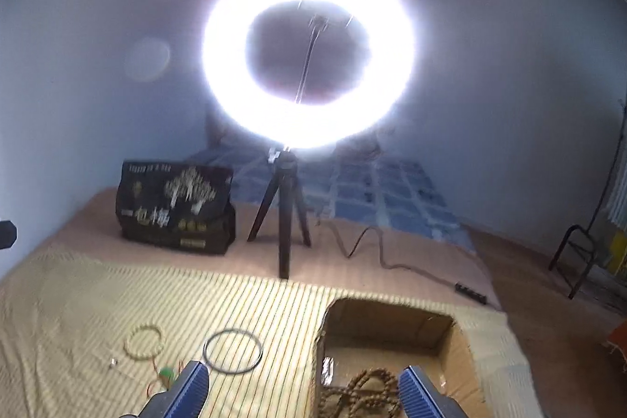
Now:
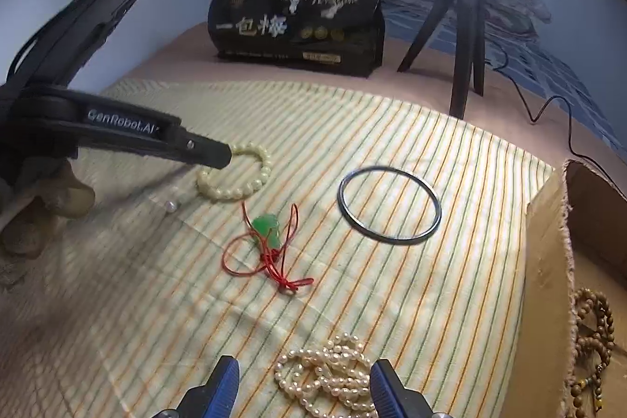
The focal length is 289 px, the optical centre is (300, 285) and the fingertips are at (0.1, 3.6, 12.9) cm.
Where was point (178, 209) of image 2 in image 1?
[116, 364]
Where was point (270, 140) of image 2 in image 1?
[163, 317]
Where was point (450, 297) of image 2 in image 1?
[269, 396]
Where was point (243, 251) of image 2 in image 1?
[157, 388]
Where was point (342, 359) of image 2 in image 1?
out of view
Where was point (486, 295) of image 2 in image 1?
[291, 391]
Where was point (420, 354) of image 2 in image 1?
out of view
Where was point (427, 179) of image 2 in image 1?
[255, 332]
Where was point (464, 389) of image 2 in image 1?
out of view
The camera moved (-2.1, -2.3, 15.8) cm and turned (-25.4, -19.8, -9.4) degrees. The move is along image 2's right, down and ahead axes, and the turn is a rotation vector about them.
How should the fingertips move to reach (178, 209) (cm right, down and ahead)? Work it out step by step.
In image 1: (116, 364)
Lens distortion: too large to triangulate
Estimated depth ≈ 18.9 cm
Right of the camera ≈ -8.8 cm
Down from the camera ≈ -5.5 cm
Offset = (right, down, depth) - fingertips = (-8.8, -5.5, 18.9) - (0.1, 3.6, 12.9) = (-8.9, -9.1, 6.0) cm
Between the fingers? no
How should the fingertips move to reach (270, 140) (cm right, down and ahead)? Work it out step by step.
In image 1: (163, 317)
Lens distortion: too large to triangulate
Estimated depth ≈ 21.4 cm
Right of the camera ≈ -2.5 cm
Down from the camera ≈ -11.9 cm
Offset = (right, down, depth) - fingertips = (-2.5, -11.9, 21.4) - (0.1, 3.6, 12.9) = (-2.6, -15.5, 8.5) cm
Between the fingers? no
